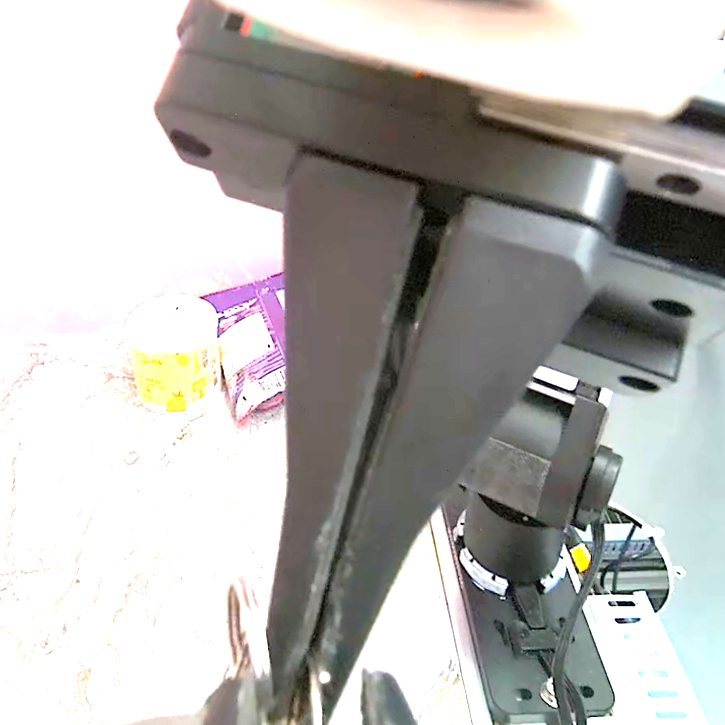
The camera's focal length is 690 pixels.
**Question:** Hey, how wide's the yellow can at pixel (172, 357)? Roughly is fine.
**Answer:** 7 cm.

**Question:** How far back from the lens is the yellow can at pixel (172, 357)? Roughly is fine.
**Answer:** 55 cm.

